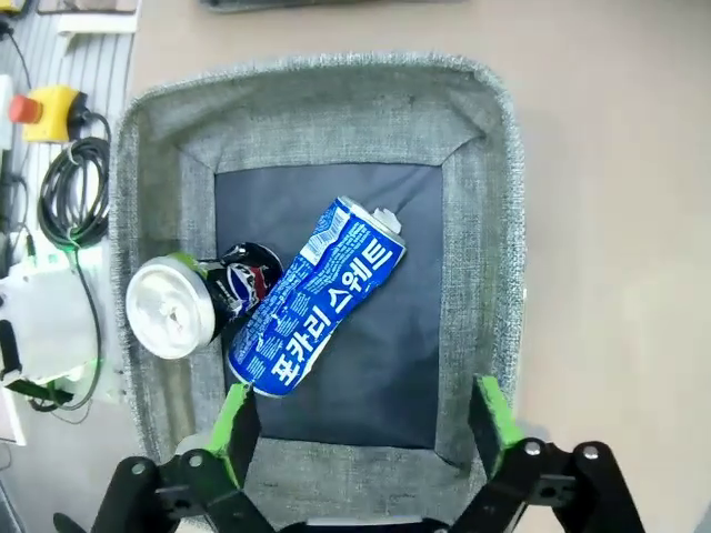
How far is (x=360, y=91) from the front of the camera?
21.9 cm

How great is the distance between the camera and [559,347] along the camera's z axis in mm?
261

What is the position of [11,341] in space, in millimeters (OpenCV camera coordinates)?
(-368, 71, 309)

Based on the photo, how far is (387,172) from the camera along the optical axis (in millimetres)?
256

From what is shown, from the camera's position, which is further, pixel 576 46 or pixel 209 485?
pixel 576 46

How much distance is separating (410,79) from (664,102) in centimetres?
22.0

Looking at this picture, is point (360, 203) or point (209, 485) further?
point (360, 203)

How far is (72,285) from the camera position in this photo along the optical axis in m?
0.421

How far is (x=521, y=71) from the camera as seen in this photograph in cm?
24.3

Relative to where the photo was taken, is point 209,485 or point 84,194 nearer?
point 209,485

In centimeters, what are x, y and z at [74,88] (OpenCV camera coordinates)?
(-40.3, -26.8, 42.8)

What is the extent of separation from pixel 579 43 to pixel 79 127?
576mm

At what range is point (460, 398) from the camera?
0.260 m

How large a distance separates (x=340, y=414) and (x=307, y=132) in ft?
0.656

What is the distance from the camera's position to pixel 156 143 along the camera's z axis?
8.98 inches

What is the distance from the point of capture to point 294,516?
263 millimetres

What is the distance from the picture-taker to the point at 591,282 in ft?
0.832

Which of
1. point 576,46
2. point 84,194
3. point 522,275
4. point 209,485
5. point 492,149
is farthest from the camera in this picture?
point 84,194

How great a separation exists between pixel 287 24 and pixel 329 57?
0.126 m

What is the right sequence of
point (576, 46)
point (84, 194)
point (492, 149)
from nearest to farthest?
point (492, 149)
point (576, 46)
point (84, 194)

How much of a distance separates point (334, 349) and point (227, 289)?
10.3 cm

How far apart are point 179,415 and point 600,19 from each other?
0.449 meters

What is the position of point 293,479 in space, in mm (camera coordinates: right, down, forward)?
(-47, 155, 276)
